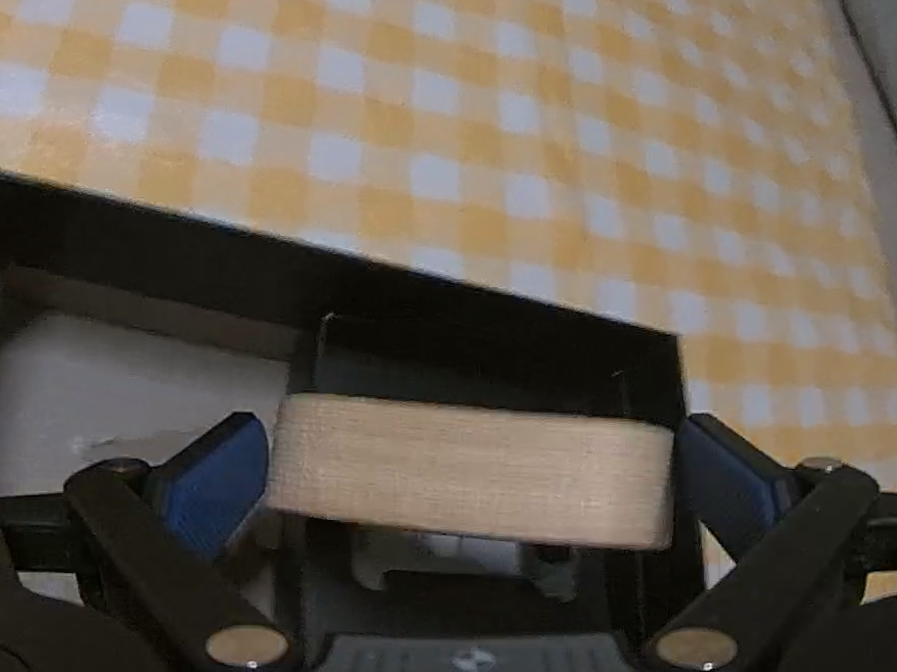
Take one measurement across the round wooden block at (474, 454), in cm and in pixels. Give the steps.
Actual size: about 2.4 cm
Edges: (467, 536), (478, 409)
Apparent size = sqrt((478 - 467)^2 + (536 - 409)^2) = 127 px
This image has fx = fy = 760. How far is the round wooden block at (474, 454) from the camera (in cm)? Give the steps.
Distance from the camera = focal length * actual size / apparent size = 760 * 2.4 / 127 = 14.4 cm
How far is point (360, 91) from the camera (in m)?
0.283
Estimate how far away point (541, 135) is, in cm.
31.5
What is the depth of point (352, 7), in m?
0.298
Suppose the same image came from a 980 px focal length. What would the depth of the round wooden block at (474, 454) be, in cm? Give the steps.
Distance from the camera = focal length * actual size / apparent size = 980 * 2.4 / 127 = 18.5 cm
